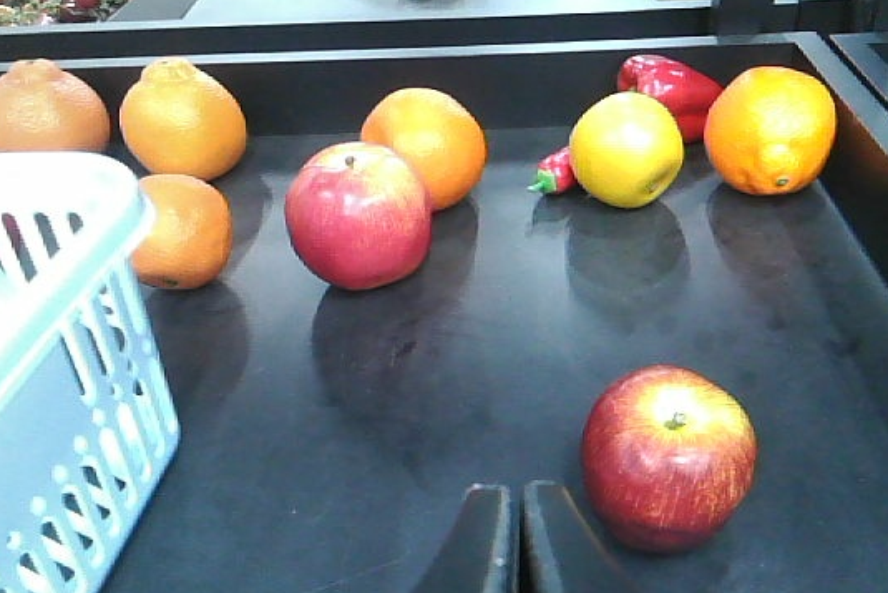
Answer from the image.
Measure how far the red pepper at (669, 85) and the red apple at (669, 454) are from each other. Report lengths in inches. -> Roughly 17.7 inches in a straight line.
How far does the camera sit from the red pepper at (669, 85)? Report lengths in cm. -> 69.6 centimeters or so.
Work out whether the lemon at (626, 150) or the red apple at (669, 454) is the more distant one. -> Looks like the lemon.
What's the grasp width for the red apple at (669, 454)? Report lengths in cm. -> It measures about 7.4 centimeters.
